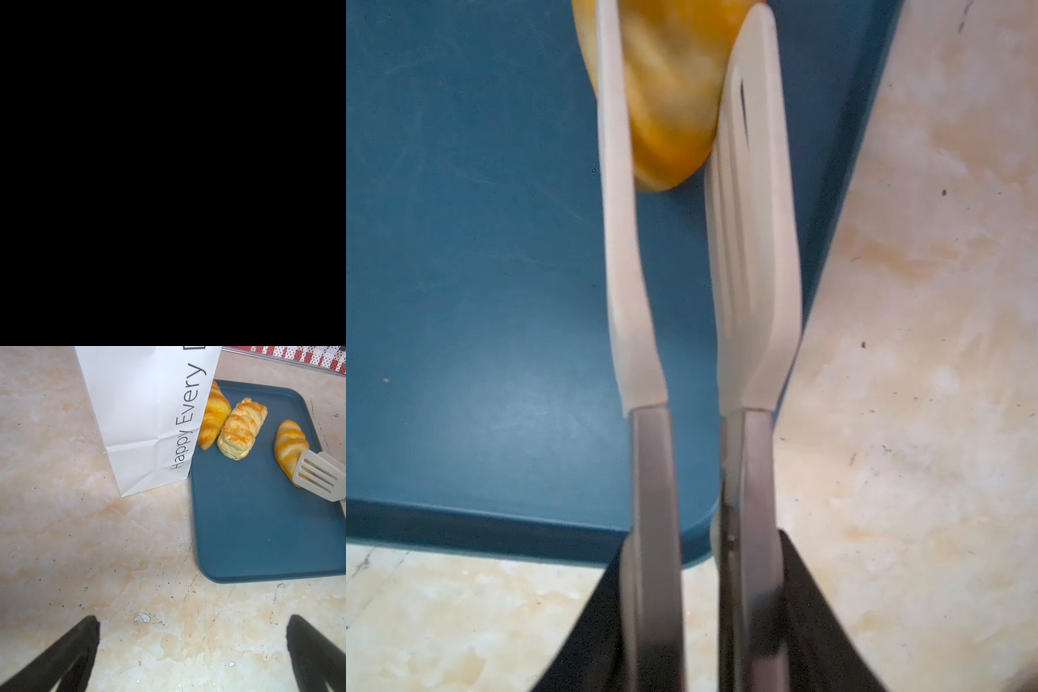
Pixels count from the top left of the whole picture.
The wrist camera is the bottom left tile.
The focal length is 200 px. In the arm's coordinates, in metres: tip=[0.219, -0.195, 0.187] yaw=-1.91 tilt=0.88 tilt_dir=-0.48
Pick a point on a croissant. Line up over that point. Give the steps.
Croissant: at (212, 415)
Where the gripper would land: (168, 614)
Error right in the image: about 0.060 m
Error up in the image: about 0.285 m
Image right, in the arm's axes = (cos(yaw), sin(yaw)) = (cos(-1.91), sin(-1.91)) = (-0.333, -0.943)
Image up, in the arm's axes = (-sin(yaw), cos(yaw)) = (0.943, -0.333)
Move = error right * image right + error up * image up = 0.060 * (-0.333, -0.943) + 0.285 * (0.943, -0.333) = (0.249, -0.151) m
Target = tip + move = (0.219, -0.195) + (0.249, -0.151) = (0.468, -0.346) m
Distance to move = sqrt(0.249^2 + (-0.151)^2) = 0.291 m
Lined up already (within 0.02 m)? 0.291 >= 0.02, so no
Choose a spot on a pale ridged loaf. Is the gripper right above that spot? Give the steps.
Pale ridged loaf: at (240, 430)
Where the gripper would land: (168, 614)
Error right in the image: about 0.106 m
Error up in the image: about 0.258 m
Image right, in the arm's axes = (cos(yaw), sin(yaw)) = (cos(-1.91), sin(-1.91)) = (-0.333, -0.943)
Image up, in the arm's axes = (-sin(yaw), cos(yaw)) = (0.943, -0.333)
Move = error right * image right + error up * image up = 0.106 * (-0.333, -0.943) + 0.258 * (0.943, -0.333) = (0.208, -0.186) m
Target = tip + move = (0.219, -0.195) + (0.208, -0.186) = (0.427, -0.381) m
Distance to move = sqrt(0.208^2 + (-0.186)^2) = 0.279 m
Lined up (within 0.02 m)? 0.279 >= 0.02, so no
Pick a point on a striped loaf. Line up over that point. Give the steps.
Striped loaf: at (289, 444)
Where the gripper would land: (168, 614)
Error right in the image: about 0.199 m
Error up in the image: about 0.250 m
Image right, in the arm's axes = (cos(yaw), sin(yaw)) = (cos(-1.91), sin(-1.91)) = (-0.333, -0.943)
Image up, in the arm's axes = (-sin(yaw), cos(yaw)) = (0.943, -0.333)
Move = error right * image right + error up * image up = 0.199 * (-0.333, -0.943) + 0.250 * (0.943, -0.333) = (0.169, -0.271) m
Target = tip + move = (0.219, -0.195) + (0.169, -0.271) = (0.388, -0.466) m
Distance to move = sqrt(0.169^2 + (-0.271)^2) = 0.319 m
Lined up already (within 0.02 m)? 0.319 >= 0.02, so no
